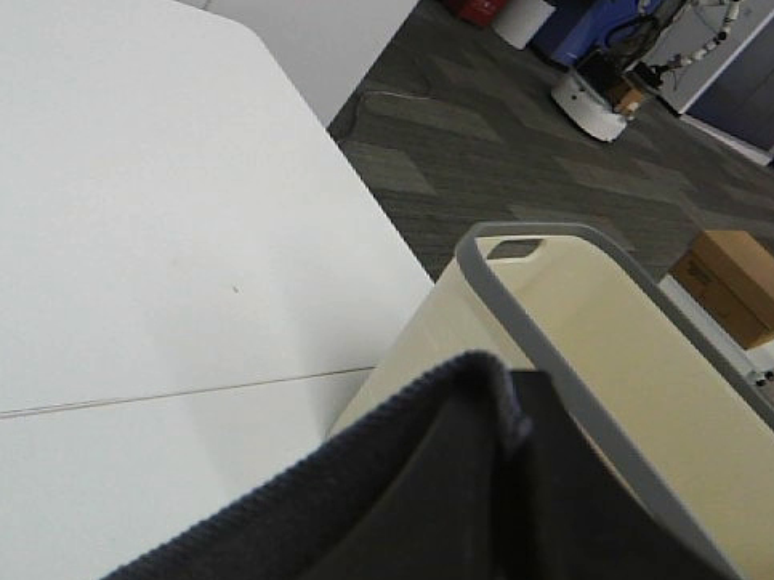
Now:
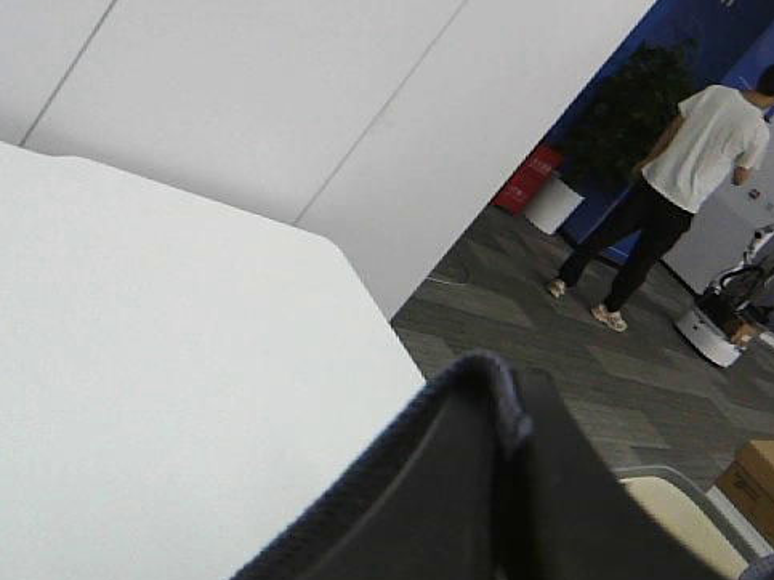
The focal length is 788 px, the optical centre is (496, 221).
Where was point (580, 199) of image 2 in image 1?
[551, 9]
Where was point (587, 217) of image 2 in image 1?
[558, 28]
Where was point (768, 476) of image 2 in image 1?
[722, 266]
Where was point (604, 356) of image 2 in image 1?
[574, 168]
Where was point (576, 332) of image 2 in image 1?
[545, 145]
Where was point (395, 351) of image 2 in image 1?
[319, 138]
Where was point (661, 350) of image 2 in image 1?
[632, 161]
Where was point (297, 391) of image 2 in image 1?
[199, 171]
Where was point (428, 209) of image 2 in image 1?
out of view
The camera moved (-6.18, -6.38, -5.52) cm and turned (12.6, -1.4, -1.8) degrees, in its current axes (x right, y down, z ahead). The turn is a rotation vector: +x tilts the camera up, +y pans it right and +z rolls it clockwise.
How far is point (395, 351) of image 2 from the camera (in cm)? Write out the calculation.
Match in image 1: (319, 138)
Lens distortion: small
With the camera's turn undone = (319, 138) rotated by (-12.6, 1.4, 1.8) degrees = (339, 307)
Disparity in x = 339 - 395 = -56 px
Pixels from centre = 339 - 496 = -157 px
Depth = (focal length * move right - pixels from centre * move ahead) / disparity = (788 * (-6.18) - (-157) * (-5.52)) / (-56) = (-4869.84 - 866.64) / (-56) = -5736.48 / (-56) = 102.4 cm
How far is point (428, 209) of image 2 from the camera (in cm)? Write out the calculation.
Match in image 1: out of view, so can't triangulate
Depth: about 138.1 cm
